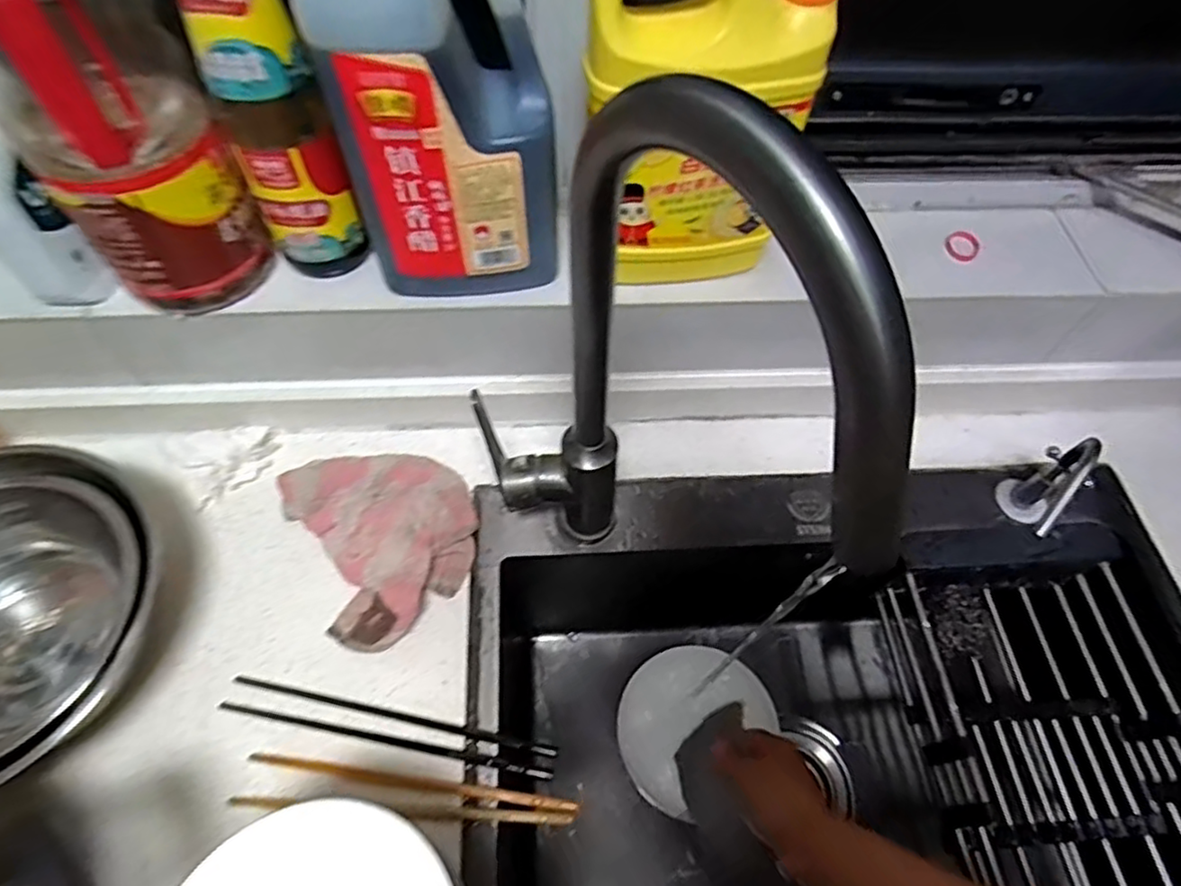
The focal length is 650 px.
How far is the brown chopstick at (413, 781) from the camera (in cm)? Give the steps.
Edges: (249, 758), (579, 810)
Physical size ~ 23.1 cm
Size in the image = sqrt((579 - 249)**2 + (810 - 758)**2) = 334 px
Distance = focal length * physical size / size in the image = 650 * 23.1 / 334 = 45.0 cm
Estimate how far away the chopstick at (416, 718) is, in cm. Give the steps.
Edges: (233, 680), (559, 753)
Physical size ~ 24.1 cm
Size in the image = sqrt((559 - 233)**2 + (753 - 680)**2) = 334 px
Distance = focal length * physical size / size in the image = 650 * 24.1 / 334 = 46.9 cm
